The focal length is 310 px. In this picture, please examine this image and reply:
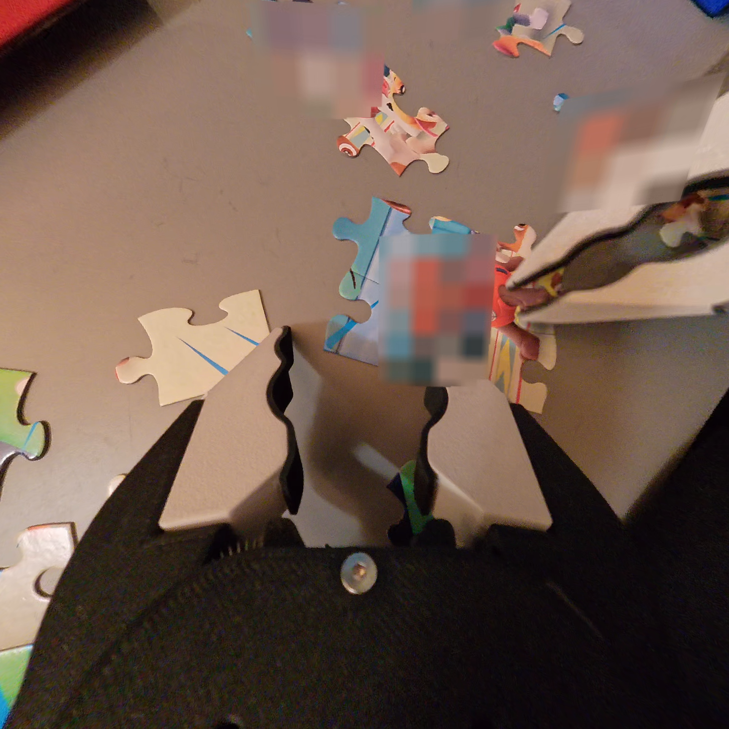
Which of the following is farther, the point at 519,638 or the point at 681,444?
the point at 681,444

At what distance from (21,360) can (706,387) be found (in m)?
0.350

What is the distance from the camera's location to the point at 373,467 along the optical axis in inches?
5.90

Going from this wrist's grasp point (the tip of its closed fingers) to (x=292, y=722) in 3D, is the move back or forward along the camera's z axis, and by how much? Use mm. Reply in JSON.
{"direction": "back", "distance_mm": 116}

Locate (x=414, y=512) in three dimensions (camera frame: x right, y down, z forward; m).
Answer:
(0.024, 0.072, 0.149)

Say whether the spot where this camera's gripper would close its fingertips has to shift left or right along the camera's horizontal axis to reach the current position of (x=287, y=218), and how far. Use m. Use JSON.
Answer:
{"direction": "left", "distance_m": 0.040}

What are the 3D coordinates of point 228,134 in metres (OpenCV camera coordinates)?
(-0.072, -0.122, 0.162)

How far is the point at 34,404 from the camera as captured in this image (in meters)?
0.139

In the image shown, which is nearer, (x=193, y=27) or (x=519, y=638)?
(x=519, y=638)

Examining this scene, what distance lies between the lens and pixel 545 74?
186mm

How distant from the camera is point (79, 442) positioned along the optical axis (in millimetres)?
139

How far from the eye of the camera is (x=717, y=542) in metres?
0.129

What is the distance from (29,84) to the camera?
0.155 meters

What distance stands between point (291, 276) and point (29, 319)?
0.121m

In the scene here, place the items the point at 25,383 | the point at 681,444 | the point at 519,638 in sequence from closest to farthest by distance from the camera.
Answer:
the point at 519,638 < the point at 25,383 < the point at 681,444

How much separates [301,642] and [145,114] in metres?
0.230

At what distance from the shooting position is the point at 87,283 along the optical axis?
0.147 m

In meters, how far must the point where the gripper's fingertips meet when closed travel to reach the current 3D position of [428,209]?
0.081

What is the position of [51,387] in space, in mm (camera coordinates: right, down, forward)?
(-143, 10, 140)

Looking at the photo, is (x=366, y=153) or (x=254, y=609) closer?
(x=254, y=609)

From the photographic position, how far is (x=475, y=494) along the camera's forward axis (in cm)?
6.7

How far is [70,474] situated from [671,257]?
33.3 centimetres

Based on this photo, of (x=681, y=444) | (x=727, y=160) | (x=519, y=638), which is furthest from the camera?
(x=681, y=444)

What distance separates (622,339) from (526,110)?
14.5cm

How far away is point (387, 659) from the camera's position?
4.1cm

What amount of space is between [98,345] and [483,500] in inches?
6.86

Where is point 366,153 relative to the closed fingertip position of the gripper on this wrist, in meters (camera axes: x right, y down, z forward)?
(0.001, -0.102, 0.016)
